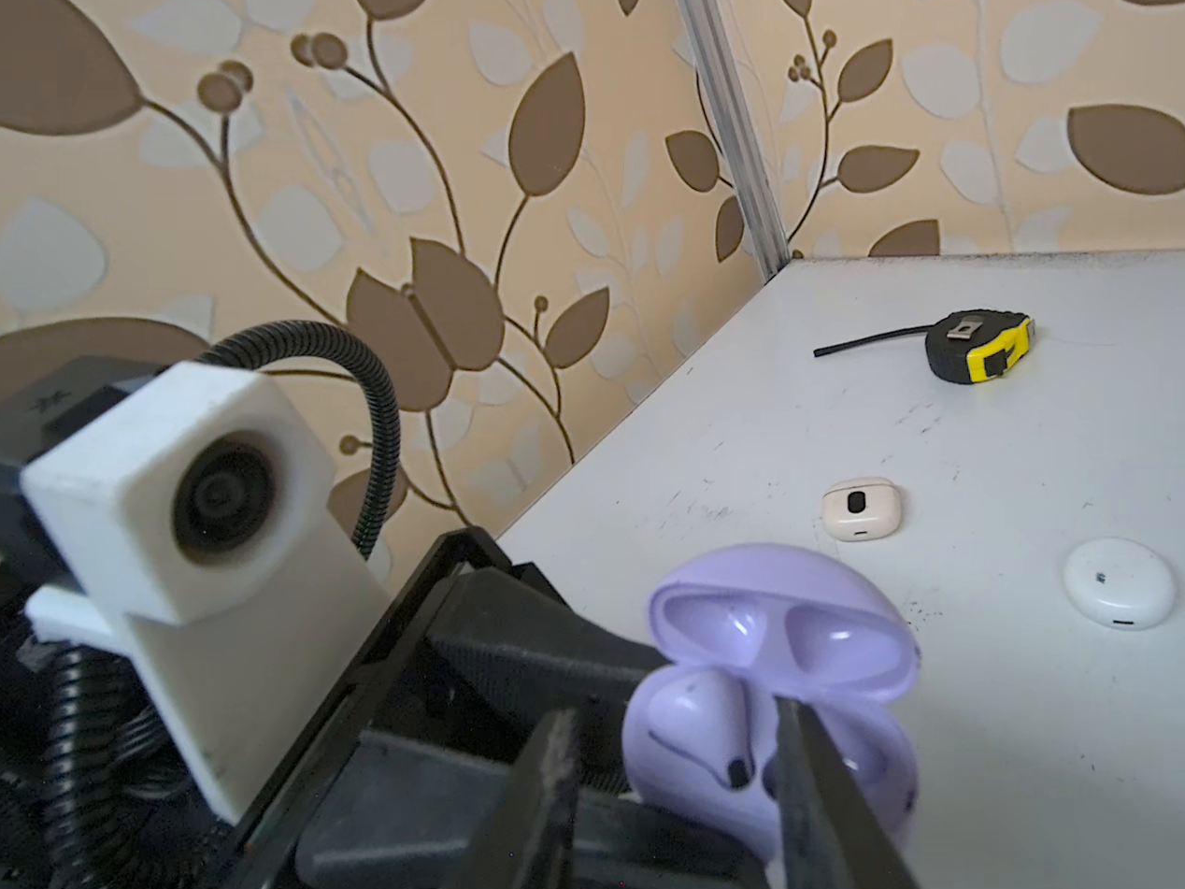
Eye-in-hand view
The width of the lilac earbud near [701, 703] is 16 millimeters.
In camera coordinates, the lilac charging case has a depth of 108 millimeters.
